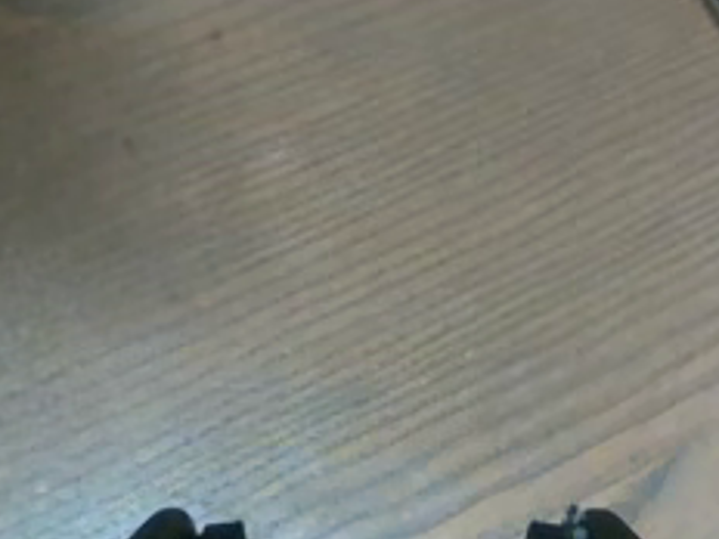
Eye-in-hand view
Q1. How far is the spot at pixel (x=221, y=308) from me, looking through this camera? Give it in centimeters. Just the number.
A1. 26

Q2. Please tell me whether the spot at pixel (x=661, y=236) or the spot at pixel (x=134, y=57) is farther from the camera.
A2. spot at pixel (x=661, y=236)

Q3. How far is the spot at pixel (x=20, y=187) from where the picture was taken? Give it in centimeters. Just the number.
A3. 25

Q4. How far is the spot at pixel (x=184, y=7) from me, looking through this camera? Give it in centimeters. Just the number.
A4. 27

